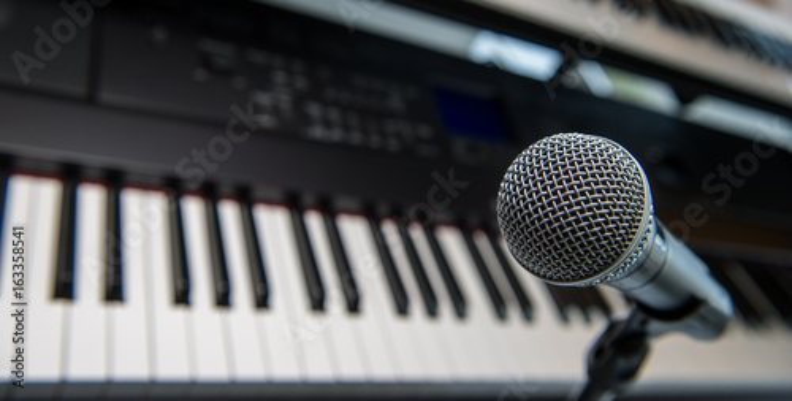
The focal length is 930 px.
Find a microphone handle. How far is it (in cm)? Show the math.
Position in the image: (678, 289)
Endpoints: (645, 259), (723, 330)
Apparent span = √((723 − 645)² + (330 − 259)²) = 105 px
Physical span ≈ 4.9 cm
Depth = focal length × physical span ÷ apparent span = 930 × 4.9 ÷ 105 = 43.4 cm
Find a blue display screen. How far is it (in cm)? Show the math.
Position in the image: (471, 116)
Endpoints: (434, 97), (507, 133)
Apparent span = √((507 − 434)² + (133 − 97)²) = 81 px
Physical span ≈ 6.5 cm
Depth = focal length × physical span ÷ apparent span = 930 × 6.5 ÷ 81 = 74.6 cm
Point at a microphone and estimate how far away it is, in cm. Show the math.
Position in the image: (604, 232)
Endpoints: (512, 162), (724, 325)
Apparent span = √((724 − 512)² + (325 − 162)²) = 267 px
Physical span ≈ 11.1 cm
Depth = focal length × physical span ÷ apparent span = 930 × 11.1 ÷ 267 = 38.7 cm
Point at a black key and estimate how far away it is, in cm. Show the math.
Position in the image: (67, 240)
Endpoints: (64, 298), (70, 171)
Apparent span = √((70 − 64)² + (298 − 171)²) = 127 px
Physical span ≈ 6.9 cm
Depth = focal length × physical span ÷ apparent span = 930 × 6.9 ÷ 127 = 50.5 cm
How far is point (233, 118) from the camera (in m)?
0.592
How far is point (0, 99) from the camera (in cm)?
52.5
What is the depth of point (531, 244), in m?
0.384
